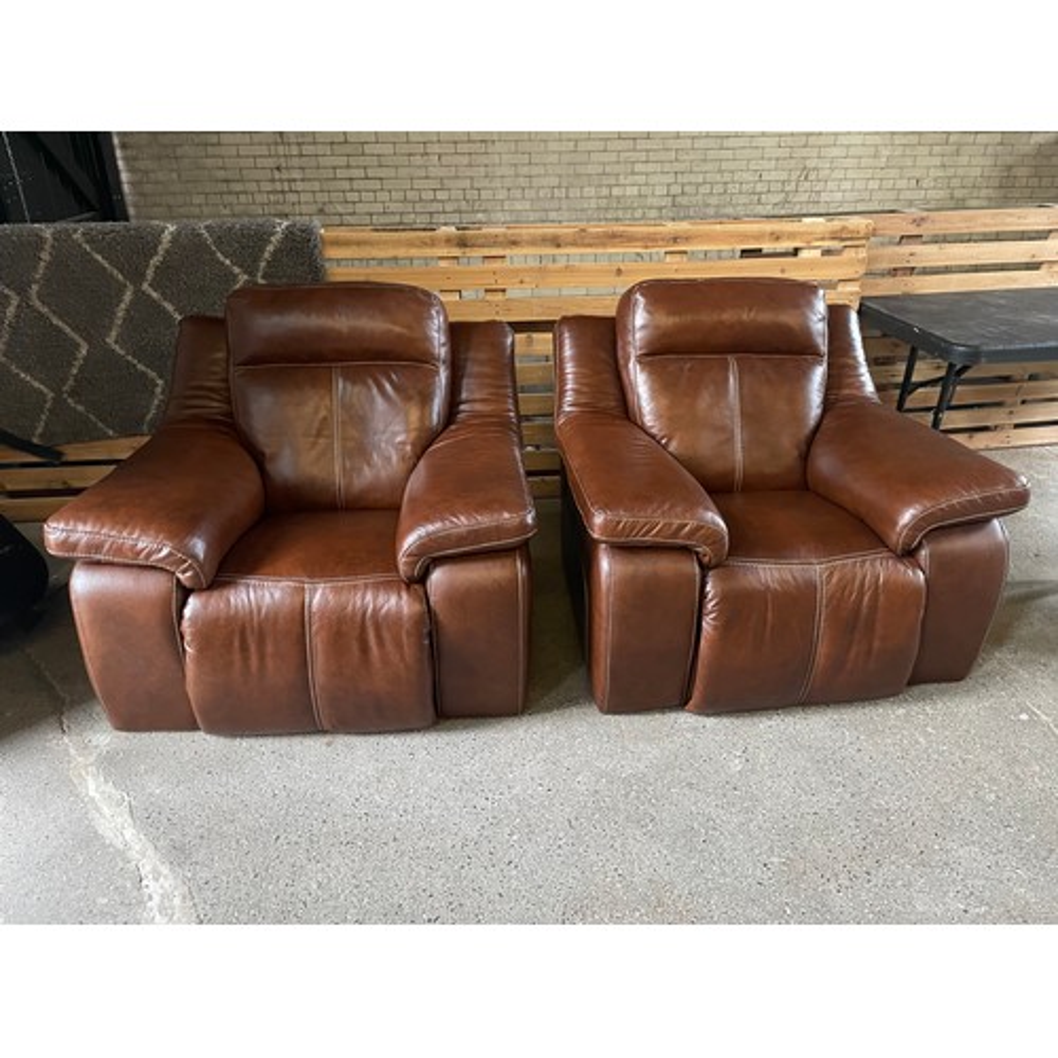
<question>width check, the leather back cushion at pixel 337,388 vs 1.6ft: is it wider
A. No
B. Yes</question>
<answer>B</answer>
<question>Could you tell me the width of the brown leather armchair at pixel 312,525?
A. 2.0ft
B. 7.6ft
C. 3.9ft</question>
<answer>C</answer>
<question>What's the end-to-end length of the wooden pallet at pixel 587,282?
A. 6.2ft
B. 13.5ft</question>
<answer>A</answer>
<question>In this image, is the wood plank at pixel 589,238 narrower than 0.6ft?
A. No
B. Yes</question>
<answer>B</answer>
